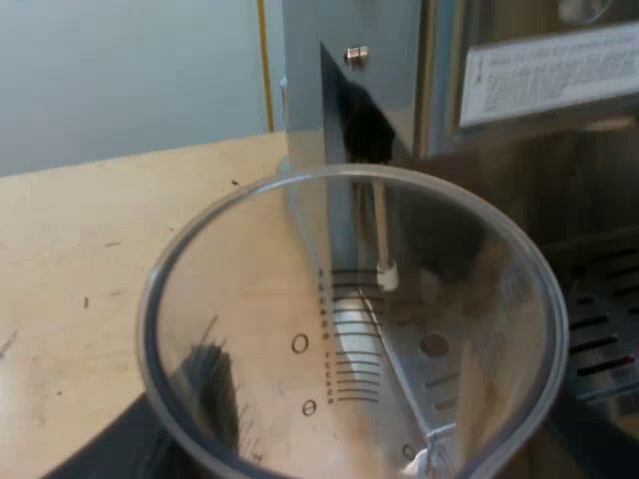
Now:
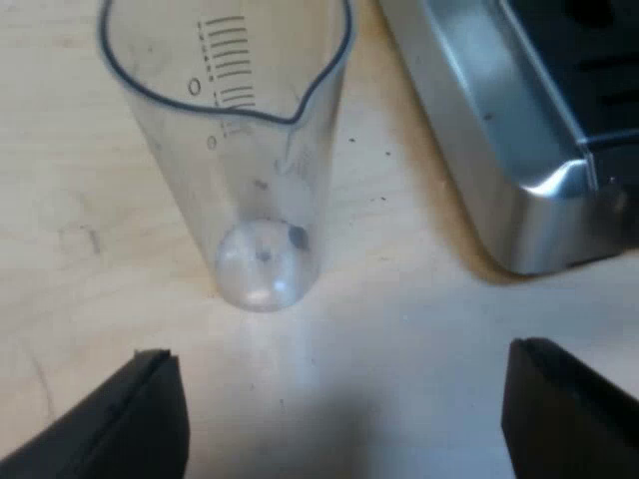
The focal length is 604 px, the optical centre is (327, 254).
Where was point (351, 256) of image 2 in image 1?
out of view
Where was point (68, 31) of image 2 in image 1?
[124, 357]
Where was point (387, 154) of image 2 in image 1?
[334, 434]
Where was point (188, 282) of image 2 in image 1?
out of view
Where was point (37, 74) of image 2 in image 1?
[102, 389]
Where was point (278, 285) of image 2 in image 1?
out of view
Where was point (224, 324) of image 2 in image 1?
out of view
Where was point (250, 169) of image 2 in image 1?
out of view
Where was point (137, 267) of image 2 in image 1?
out of view
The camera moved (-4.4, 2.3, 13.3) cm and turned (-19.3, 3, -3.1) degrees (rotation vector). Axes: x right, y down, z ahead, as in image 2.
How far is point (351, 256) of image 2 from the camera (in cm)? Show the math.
In image 1: out of view, so can't triangulate
Estimated depth: about 23.2 cm
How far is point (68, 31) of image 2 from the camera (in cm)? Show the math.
In image 1: (124, 357)
Lens distortion: small
With the camera's turn undone = (124, 357) rotated by (19.3, -3, 3.1) degrees = (87, 139)
Parallax in y = 139 - 31 = 108 px
Pixels from centre = 139 - 254 = -115 px
Depth = (focal length * move down - pixels from centre * move ahead) / parallax = (604 * 2.3 - (-115) * 13.3) / 108 = (1389.2 - (-1529.5)) / 108 = 2918.7 / 108 = 27.0 cm
